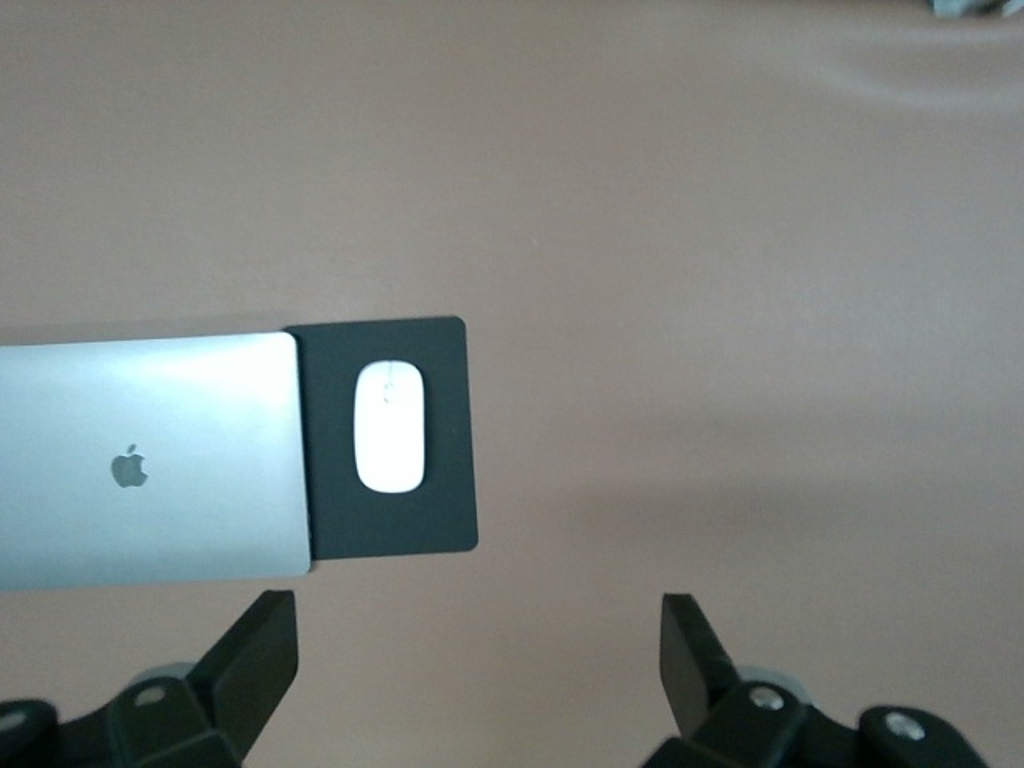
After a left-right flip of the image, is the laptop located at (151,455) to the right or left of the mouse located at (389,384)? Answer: right
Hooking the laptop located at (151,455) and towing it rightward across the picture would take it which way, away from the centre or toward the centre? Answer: toward the centre
